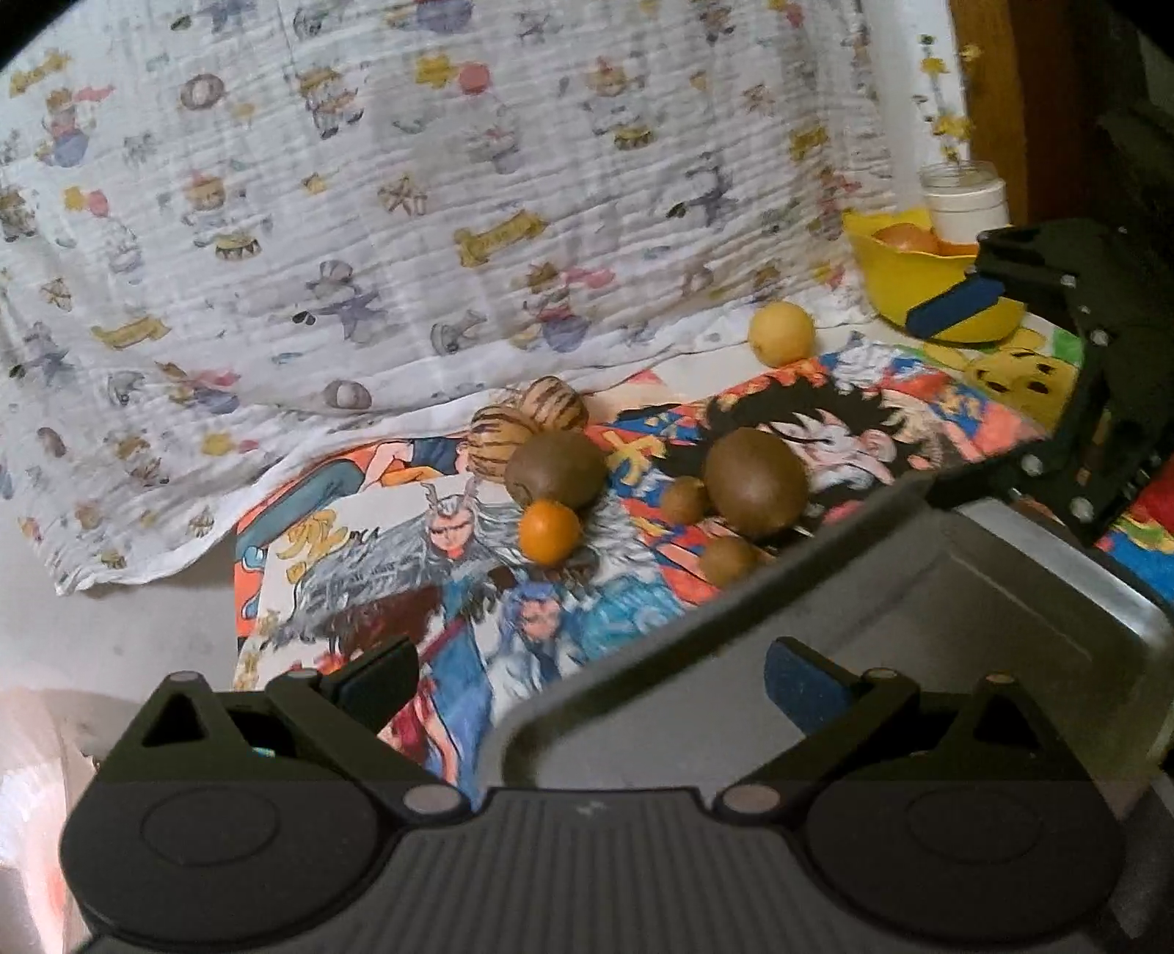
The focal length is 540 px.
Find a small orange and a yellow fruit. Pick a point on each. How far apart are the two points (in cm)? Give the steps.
Small orange: at (548, 528), depth ~ 29.1 cm
Yellow fruit: at (780, 326), depth ~ 40.8 cm
Gap across the image ~ 23.8 cm
Depth gap = 40.8 - 29.1 = 11.7 cm
Distance = sqrt(gap across the image**2 + depth gap**2) = sqrt(23.8**2 + 11.7**2) = 26.5 cm
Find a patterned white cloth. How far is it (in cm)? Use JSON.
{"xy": [287, 236], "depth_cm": 31.2}
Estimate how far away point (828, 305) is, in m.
0.495
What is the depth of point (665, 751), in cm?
20.5
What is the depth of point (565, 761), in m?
0.210
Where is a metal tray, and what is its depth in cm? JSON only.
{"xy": [947, 597], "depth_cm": 22.6}
